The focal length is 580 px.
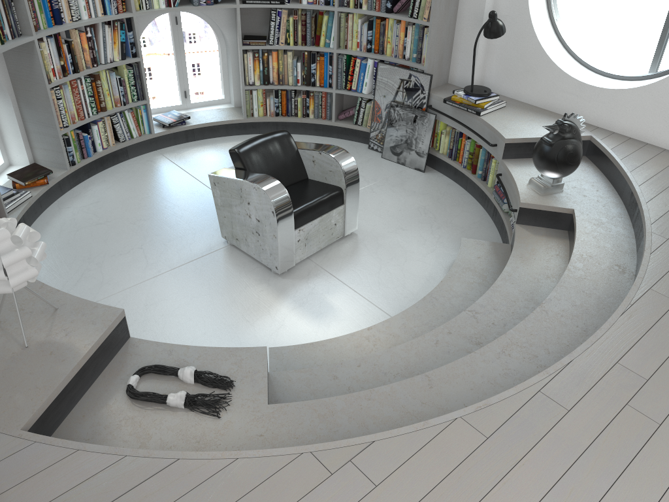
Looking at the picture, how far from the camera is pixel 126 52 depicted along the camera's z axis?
5.17 meters

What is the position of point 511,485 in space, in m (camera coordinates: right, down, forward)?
(0.60, 0.85, 1.96)

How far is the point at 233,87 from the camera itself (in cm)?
605

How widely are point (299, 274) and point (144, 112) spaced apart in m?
2.50

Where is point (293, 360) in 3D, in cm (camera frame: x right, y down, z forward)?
(-22, 68, 313)

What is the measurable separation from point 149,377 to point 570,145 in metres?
2.94

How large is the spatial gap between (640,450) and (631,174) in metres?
2.34

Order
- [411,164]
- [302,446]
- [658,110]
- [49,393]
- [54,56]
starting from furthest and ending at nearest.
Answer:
1. [411,164]
2. [54,56]
3. [658,110]
4. [49,393]
5. [302,446]

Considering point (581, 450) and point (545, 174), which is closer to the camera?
point (581, 450)

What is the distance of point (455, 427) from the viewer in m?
2.16

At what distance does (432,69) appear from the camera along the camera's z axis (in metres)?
5.16

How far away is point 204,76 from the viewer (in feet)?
104

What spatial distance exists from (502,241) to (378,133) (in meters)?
1.80

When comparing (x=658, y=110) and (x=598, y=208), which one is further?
(x=658, y=110)

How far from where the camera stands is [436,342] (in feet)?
9.92

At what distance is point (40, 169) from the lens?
471 cm

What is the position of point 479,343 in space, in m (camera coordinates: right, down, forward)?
(0.76, 0.57, 3.02)

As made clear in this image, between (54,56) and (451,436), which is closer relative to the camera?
(451,436)

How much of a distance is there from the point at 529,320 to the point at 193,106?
4.41 m

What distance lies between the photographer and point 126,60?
16.6 feet

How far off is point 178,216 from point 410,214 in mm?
1877

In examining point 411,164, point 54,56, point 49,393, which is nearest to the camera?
point 49,393

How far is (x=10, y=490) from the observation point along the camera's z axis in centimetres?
190
